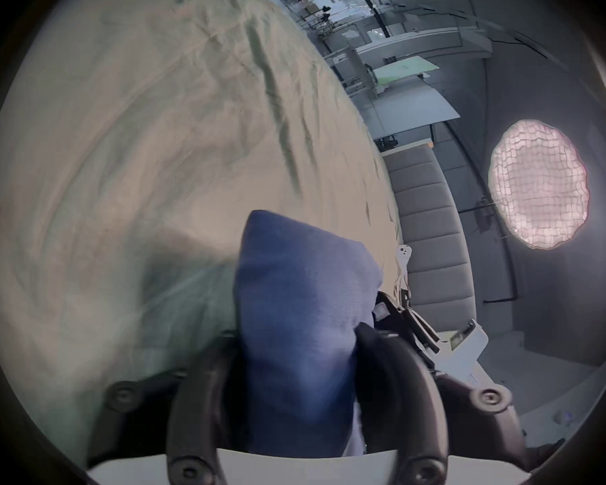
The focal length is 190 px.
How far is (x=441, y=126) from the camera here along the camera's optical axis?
254.99 inches

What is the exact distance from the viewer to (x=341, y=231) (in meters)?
0.243

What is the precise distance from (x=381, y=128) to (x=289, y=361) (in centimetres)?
324.9

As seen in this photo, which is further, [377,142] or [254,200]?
[377,142]

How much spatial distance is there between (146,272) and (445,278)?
3.415ft

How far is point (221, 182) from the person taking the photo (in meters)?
0.103

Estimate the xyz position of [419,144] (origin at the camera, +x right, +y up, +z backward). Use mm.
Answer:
(766, 650, -1023)

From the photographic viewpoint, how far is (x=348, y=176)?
33.1 centimetres

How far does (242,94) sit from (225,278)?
0.480 ft

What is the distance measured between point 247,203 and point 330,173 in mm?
169

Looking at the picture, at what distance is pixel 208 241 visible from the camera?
9.2cm

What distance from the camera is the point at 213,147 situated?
10.1cm

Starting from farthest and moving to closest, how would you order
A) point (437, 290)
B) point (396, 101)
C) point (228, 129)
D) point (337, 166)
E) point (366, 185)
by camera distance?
1. point (396, 101)
2. point (437, 290)
3. point (366, 185)
4. point (337, 166)
5. point (228, 129)

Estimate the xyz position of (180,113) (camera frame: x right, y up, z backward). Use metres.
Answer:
(-0.071, 0.074, -0.081)

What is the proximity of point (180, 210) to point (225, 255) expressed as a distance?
3.4cm

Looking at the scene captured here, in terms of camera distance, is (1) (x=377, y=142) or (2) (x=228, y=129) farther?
(1) (x=377, y=142)

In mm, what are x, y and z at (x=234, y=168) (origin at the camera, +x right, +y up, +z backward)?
(-44, 47, -113)

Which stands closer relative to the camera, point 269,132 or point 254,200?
point 254,200

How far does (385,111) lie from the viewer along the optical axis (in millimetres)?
2576

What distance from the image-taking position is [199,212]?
8.9 cm

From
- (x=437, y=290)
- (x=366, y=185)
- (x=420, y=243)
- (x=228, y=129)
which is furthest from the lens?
(x=420, y=243)

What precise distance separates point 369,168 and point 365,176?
0.135 m

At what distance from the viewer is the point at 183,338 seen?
0.070 metres
